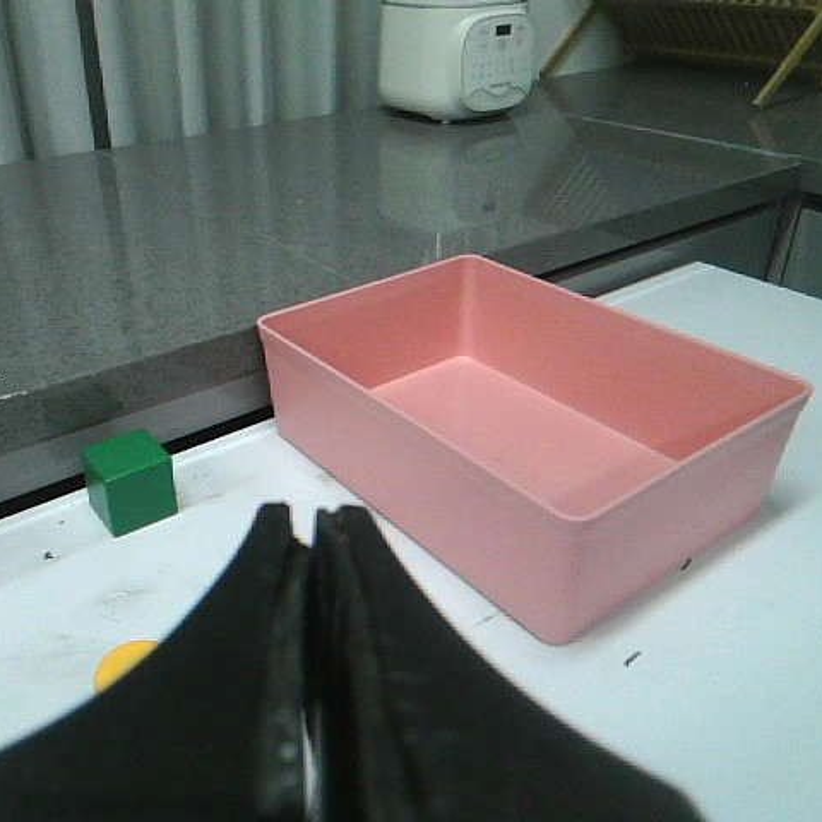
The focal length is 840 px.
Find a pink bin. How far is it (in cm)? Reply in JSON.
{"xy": [555, 440], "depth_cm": 67.7}
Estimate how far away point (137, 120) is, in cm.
123.5
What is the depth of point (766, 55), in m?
1.536
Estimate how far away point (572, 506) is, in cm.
59.8
